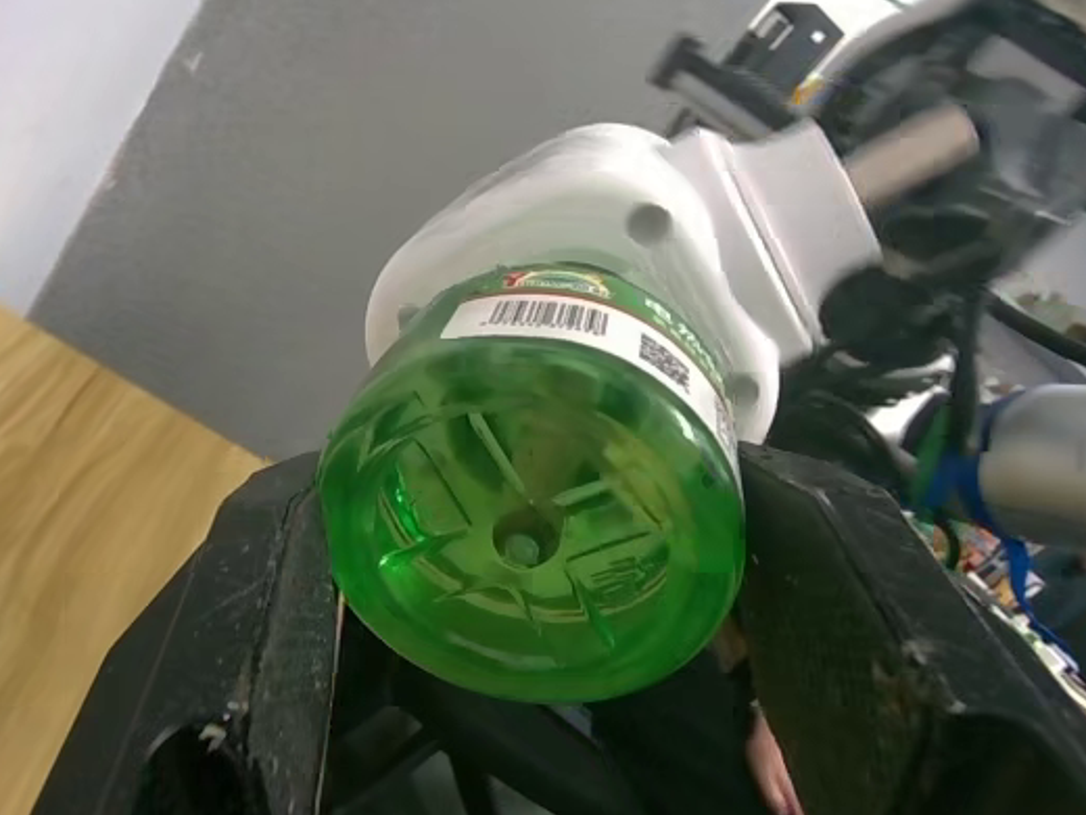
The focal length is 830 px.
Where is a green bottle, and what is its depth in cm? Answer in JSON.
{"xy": [529, 479], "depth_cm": 8.7}
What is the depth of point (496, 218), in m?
0.119
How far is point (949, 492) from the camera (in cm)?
31.1
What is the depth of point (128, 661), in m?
0.064
